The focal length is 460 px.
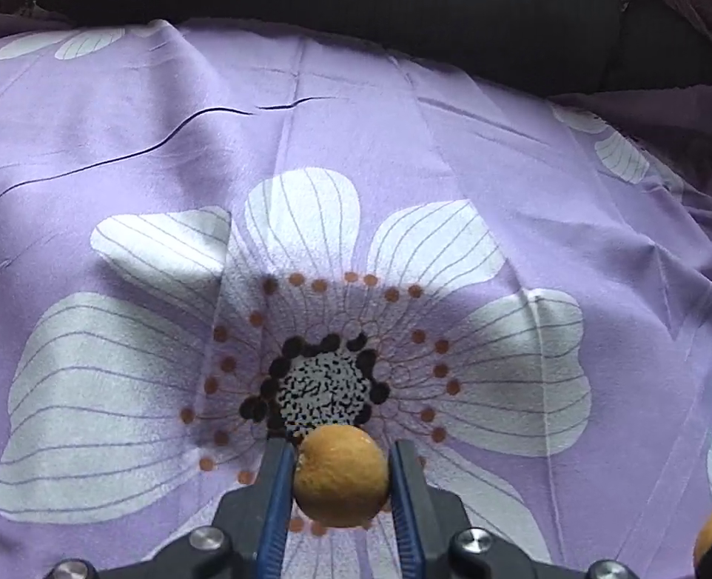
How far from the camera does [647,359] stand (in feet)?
0.636

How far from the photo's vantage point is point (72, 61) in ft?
0.956

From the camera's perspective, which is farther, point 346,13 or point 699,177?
point 699,177

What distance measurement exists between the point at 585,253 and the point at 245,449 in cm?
23.9

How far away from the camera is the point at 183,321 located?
153mm

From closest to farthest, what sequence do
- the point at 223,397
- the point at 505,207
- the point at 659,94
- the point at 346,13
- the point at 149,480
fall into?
the point at 149,480
the point at 223,397
the point at 505,207
the point at 346,13
the point at 659,94

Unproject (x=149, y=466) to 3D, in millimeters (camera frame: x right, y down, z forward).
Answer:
(-69, 57, 131)

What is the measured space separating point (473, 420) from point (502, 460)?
2.0cm

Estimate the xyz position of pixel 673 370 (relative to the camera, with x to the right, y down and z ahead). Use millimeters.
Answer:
(165, 37, 191)

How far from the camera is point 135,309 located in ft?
0.493

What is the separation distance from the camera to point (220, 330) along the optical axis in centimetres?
15.5

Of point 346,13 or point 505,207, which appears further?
point 346,13

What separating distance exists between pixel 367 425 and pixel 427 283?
0.062 m

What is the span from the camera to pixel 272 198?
0.202m

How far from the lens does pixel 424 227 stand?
0.212m

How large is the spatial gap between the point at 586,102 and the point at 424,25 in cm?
22.0

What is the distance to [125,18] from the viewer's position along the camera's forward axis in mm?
374

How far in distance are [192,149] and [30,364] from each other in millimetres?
144

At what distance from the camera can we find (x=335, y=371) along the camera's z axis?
164 millimetres

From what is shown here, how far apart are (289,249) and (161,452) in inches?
3.56

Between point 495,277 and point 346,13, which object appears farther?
point 346,13

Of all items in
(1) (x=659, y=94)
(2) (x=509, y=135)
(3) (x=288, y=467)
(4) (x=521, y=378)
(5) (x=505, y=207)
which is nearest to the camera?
(3) (x=288, y=467)

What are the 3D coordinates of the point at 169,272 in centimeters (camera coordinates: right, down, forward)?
(-6.8, -0.7, 15.6)
